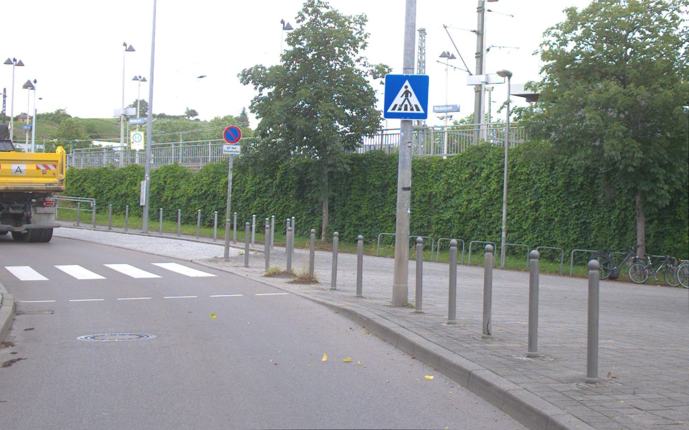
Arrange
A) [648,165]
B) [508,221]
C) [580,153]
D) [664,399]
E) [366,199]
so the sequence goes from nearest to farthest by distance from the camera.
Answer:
1. [664,399]
2. [648,165]
3. [580,153]
4. [508,221]
5. [366,199]

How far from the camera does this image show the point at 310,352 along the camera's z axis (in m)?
12.1

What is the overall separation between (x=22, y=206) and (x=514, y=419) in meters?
28.2

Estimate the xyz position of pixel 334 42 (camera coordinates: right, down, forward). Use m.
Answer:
(-0.26, -6.04, 44.44)

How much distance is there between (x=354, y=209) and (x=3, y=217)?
15916mm

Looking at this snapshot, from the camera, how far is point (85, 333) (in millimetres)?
13950

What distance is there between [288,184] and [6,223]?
54.6 feet

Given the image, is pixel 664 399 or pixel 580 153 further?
pixel 580 153

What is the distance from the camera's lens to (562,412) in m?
8.02

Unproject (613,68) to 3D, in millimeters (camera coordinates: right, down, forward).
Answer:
(7905, -4110, 35892)

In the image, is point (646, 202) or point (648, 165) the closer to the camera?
point (648, 165)

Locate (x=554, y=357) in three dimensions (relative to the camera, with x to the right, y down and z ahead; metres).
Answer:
(1.87, 1.28, 10.81)

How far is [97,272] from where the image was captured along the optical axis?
23813 mm

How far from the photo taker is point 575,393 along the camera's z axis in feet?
28.8

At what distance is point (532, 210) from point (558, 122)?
18.8 feet

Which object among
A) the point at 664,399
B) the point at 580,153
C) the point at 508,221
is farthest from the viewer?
the point at 508,221

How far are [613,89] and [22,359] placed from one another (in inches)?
1035

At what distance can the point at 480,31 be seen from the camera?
54.1 metres

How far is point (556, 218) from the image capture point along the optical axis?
40611 millimetres

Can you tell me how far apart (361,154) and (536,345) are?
3504cm

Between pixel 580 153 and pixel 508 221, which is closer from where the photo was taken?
pixel 580 153

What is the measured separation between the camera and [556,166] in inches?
1599

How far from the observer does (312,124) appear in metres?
42.9
